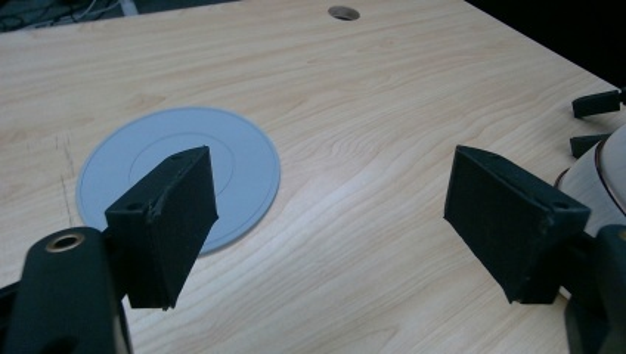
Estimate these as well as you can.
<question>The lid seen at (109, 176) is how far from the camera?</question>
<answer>It's roughly 10.1 in from the lens.</answer>
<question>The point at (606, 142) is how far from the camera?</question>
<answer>It's roughly 7.8 in from the lens.</answer>
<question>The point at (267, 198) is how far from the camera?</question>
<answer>It's roughly 10.2 in from the lens.</answer>
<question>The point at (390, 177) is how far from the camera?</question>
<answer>It's roughly 11.6 in from the lens.</answer>
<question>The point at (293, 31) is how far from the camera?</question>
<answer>It's roughly 17.4 in from the lens.</answer>
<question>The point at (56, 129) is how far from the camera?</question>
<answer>It's roughly 11.3 in from the lens.</answer>
